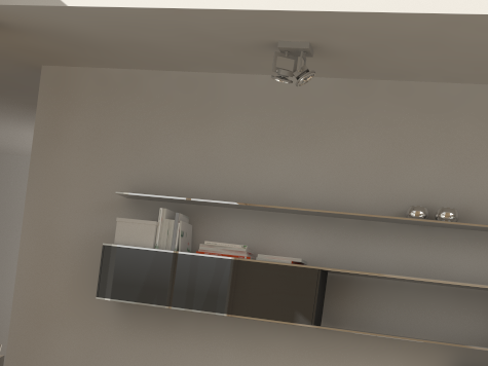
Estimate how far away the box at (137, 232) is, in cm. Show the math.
Opposite edges: (115, 231), (156, 234)
Actual span ≈ 22.8 cm
Apparent span = √((156 − 115)² + (234 − 231)²) = 41 px
Focal length ≈ 910 px
Distance = focal length × actual span ÷ apparent span = 910 × 22.8 ÷ 41 = 506.0 cm
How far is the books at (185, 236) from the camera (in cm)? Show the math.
Opposite edges: (186, 222), (185, 252)
Actual span ≈ 16.4 cm
Apparent span = √((186 − 185)² + (252 − 222)²) = 30 px
Distance = focal length × actual span ÷ apparent span = 910 × 16.4 ÷ 30 = 497.5 cm
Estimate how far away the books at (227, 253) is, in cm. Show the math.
Opposite edges: (198, 249), (251, 257)
Actual span ≈ 29.4 cm
Apparent span = √((251 − 198)² + (257 − 249)²) = 54 px
Distance = focal length × actual span ÷ apparent span = 910 × 29.4 ÷ 54 = 495.4 cm
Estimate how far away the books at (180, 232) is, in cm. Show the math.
Opposite edges: (184, 215), (180, 251)
Actual span ≈ 20.1 cm
Apparent span = √((184 − 180)² + (251 − 215)²) = 36 px
Distance = focal length × actual span ÷ apparent span = 910 × 20.1 ÷ 36 = 508.1 cm
